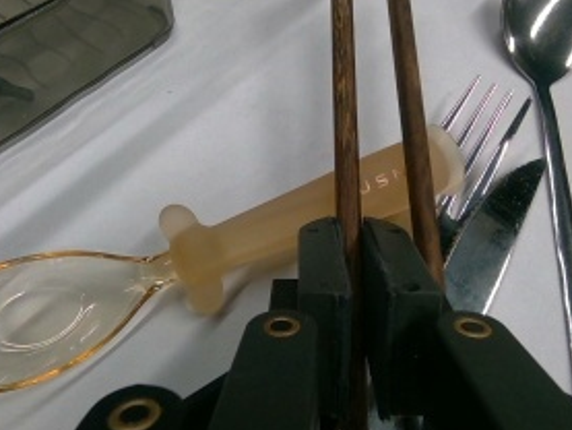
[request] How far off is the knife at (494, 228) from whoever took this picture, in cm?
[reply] 12.7 centimeters.
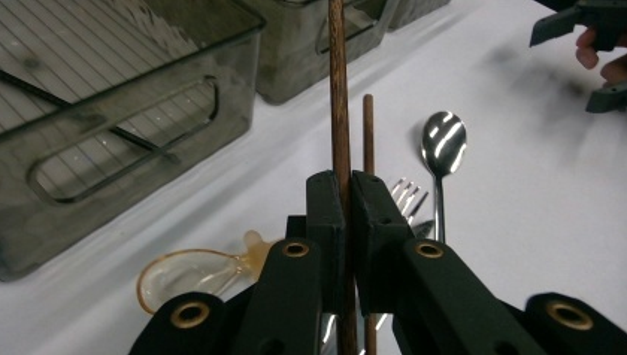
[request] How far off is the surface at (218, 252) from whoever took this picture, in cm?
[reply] 15.7 centimeters.
